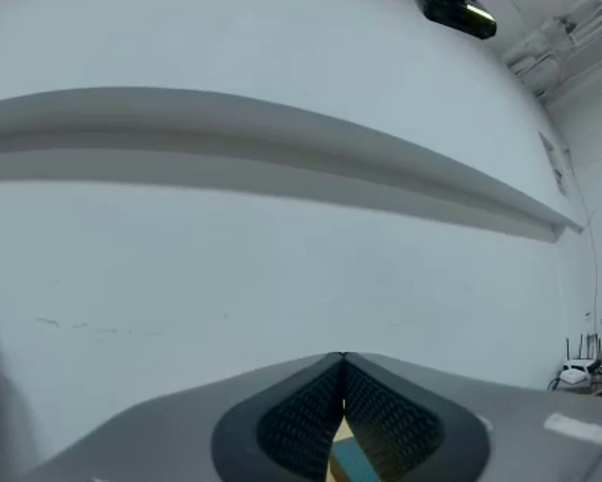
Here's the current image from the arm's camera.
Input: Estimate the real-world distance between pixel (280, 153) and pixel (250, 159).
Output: 89 millimeters
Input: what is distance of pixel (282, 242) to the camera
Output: 592 millimeters
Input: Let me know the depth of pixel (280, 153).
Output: 646 millimeters
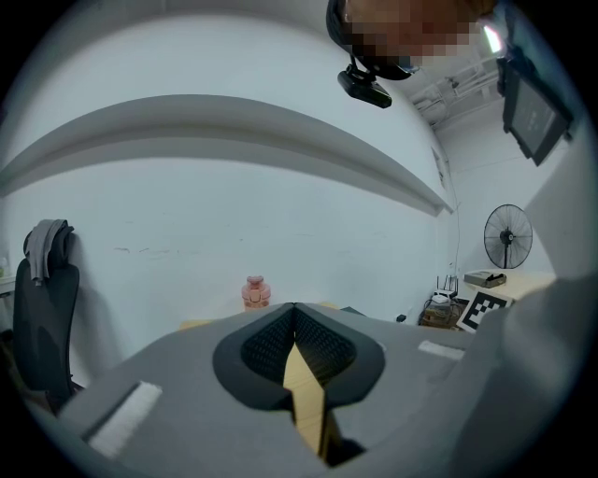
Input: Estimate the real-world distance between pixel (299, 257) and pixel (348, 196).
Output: 414 millimeters
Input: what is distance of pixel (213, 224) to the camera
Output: 445 millimeters
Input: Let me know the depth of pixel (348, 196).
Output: 705 millimeters
